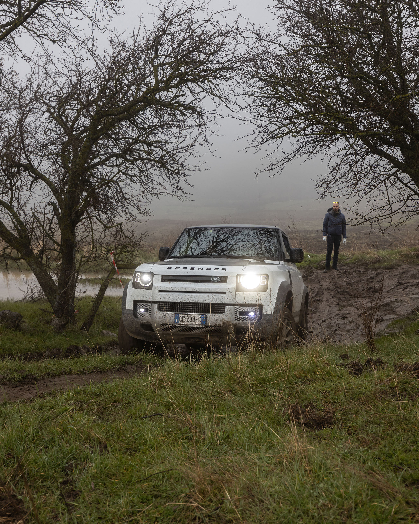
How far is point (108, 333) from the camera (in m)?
8.883
